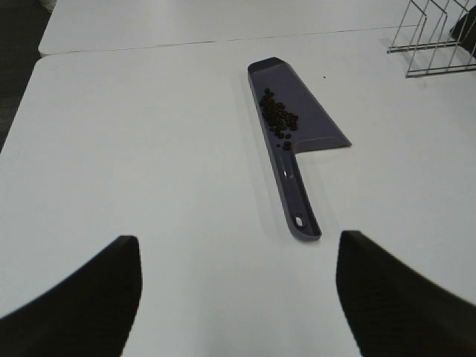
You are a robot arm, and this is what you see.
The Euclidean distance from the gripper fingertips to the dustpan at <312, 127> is 43 cm.
